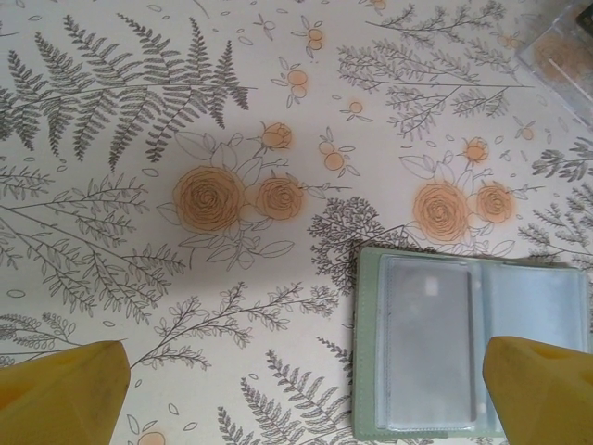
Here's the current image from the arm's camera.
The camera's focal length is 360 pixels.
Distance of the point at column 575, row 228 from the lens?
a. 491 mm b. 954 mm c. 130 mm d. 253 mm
d
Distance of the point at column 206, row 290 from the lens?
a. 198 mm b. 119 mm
a
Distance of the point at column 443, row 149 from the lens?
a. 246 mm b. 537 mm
a
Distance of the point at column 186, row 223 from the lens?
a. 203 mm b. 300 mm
a
